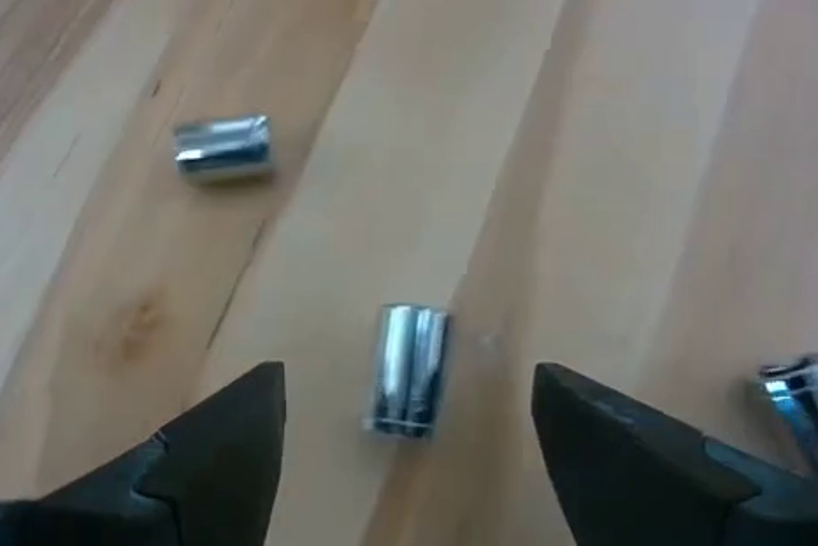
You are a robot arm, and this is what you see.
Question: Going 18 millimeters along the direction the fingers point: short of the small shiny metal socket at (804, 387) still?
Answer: no

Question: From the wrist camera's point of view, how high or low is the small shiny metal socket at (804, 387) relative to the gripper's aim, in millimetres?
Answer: down 5 millimeters

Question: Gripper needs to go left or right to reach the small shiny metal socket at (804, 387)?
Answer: right

